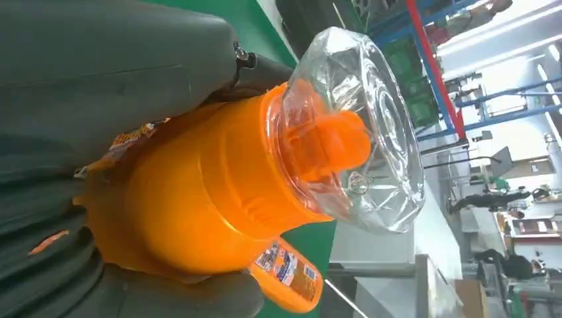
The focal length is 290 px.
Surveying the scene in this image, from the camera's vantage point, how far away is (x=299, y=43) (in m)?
0.75

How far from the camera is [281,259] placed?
0.41 meters

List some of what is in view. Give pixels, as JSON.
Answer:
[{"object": "bottle", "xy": [219, 193]}]

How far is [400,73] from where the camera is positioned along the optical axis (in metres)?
2.41
